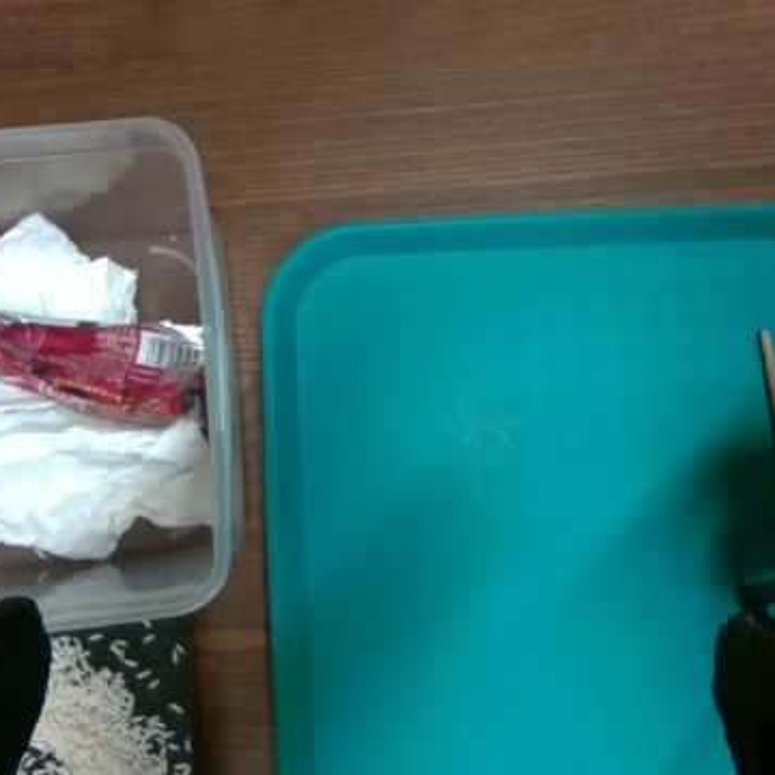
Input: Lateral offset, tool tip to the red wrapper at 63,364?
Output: About 148 mm left.
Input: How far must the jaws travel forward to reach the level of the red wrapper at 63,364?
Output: 220 mm from the fingertips.
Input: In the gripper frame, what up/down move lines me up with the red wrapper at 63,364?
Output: Go 58 mm down.
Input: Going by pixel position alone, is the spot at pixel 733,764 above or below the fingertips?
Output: The spot at pixel 733,764 appears below the fingertips in the photo.
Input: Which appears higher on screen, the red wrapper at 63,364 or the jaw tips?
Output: The red wrapper at 63,364 is higher in the 2D image.
